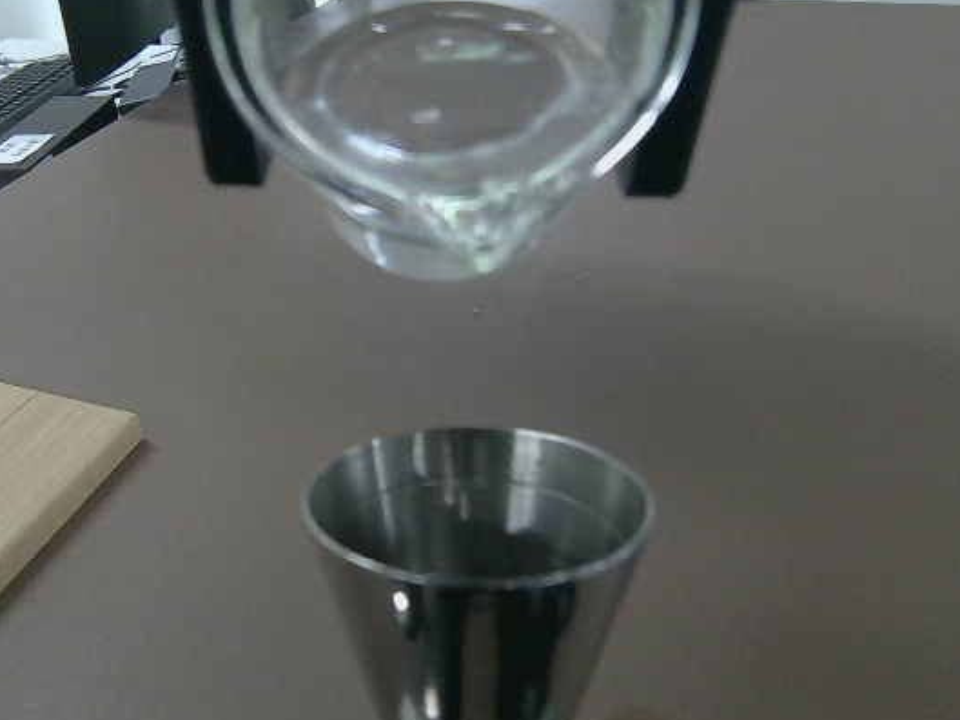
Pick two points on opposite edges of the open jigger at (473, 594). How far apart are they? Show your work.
True span ≈ 3.8 cm
Endpoints: (333, 594), (625, 594)
Span in pixels = 625 − 333 = 292 px
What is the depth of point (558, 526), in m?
0.14
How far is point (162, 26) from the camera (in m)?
1.04
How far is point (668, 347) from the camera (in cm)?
48.9
